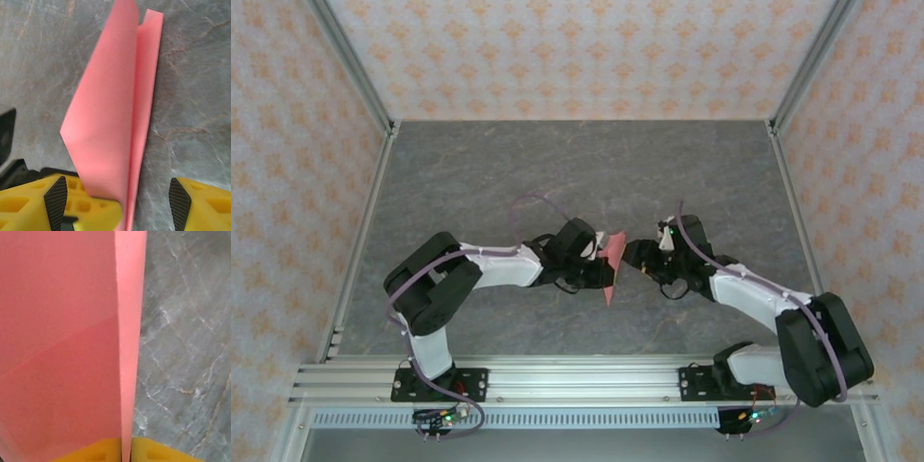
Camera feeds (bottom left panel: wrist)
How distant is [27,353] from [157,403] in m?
0.064

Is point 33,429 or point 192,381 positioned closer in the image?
point 33,429

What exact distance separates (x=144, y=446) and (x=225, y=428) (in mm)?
108

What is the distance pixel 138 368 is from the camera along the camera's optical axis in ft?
0.425

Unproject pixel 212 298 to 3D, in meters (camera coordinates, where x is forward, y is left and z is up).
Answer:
(0.154, -0.045, 0.022)

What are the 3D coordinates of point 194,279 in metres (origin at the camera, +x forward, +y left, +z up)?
(0.143, -0.034, 0.029)

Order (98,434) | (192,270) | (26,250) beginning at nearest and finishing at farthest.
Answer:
(26,250)
(98,434)
(192,270)

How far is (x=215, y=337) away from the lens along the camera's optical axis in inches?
6.30

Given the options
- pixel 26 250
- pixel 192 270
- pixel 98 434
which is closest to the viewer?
pixel 26 250

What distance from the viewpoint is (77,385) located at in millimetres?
106

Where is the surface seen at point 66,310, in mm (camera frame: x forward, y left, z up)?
(99, 14, 11)

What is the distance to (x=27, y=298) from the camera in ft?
0.303

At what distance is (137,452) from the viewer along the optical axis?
0.081 metres

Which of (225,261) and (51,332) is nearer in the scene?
(51,332)

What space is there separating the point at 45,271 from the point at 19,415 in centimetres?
4.2

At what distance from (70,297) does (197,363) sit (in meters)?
0.078

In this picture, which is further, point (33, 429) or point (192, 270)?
point (192, 270)

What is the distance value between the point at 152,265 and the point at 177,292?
0.018 metres

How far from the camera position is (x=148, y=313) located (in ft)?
0.421

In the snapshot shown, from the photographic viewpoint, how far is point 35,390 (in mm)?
99

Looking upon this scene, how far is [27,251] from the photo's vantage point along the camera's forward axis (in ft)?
0.297

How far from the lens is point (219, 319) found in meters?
0.160
